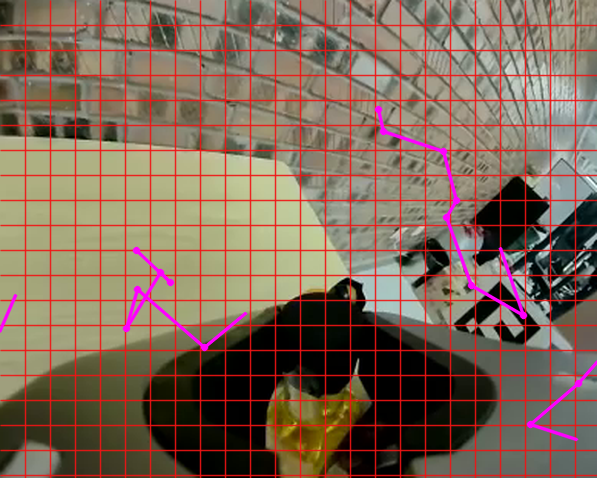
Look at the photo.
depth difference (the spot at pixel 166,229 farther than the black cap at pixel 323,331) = 194 mm
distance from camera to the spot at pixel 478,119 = 657 mm
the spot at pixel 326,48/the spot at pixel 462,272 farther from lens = The spot at pixel 462,272
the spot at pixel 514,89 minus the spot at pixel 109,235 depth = 332 mm
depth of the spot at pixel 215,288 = 275 mm
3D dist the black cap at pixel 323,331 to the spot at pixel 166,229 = 272 mm
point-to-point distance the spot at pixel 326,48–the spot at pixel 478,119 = 727 mm
